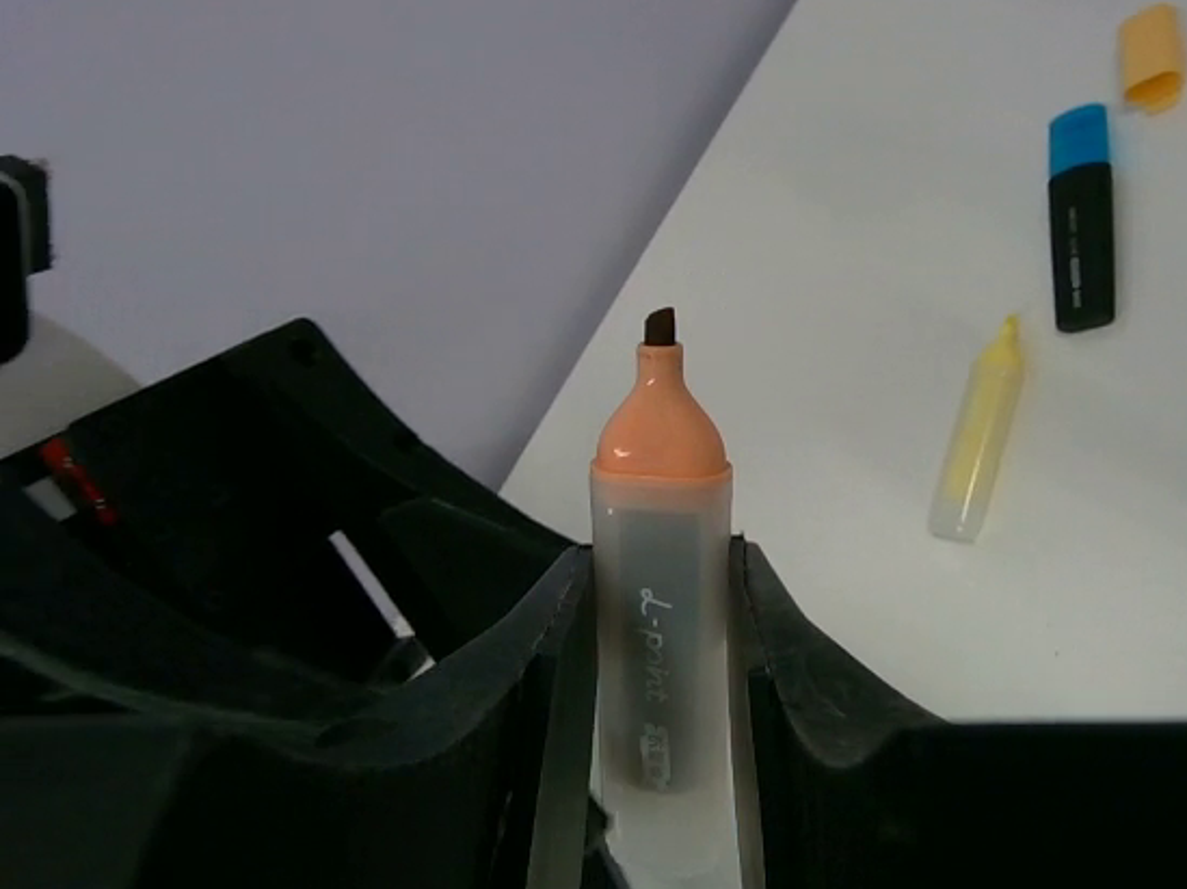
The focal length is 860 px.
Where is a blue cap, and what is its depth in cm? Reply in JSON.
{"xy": [1077, 135], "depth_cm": 37.2}
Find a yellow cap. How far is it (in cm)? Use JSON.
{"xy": [1151, 35], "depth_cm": 36.1}
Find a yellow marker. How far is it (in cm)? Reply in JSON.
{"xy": [997, 373], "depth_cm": 36.9}
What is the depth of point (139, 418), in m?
0.17
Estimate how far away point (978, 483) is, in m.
0.36
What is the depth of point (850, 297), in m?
0.46
